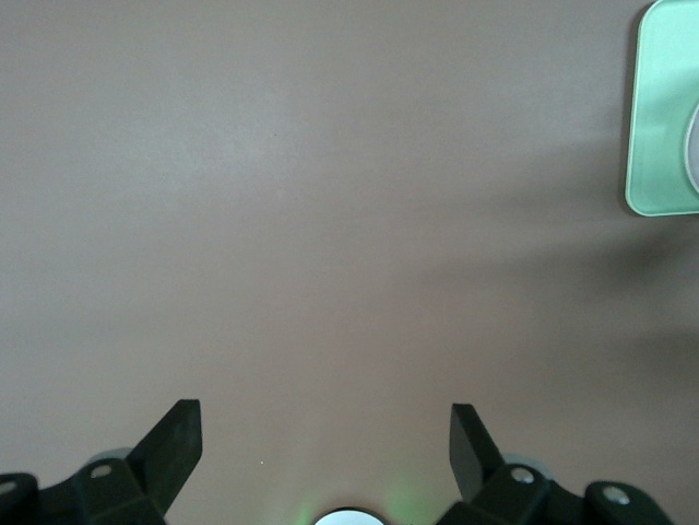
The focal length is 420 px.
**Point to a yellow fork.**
no yellow fork visible

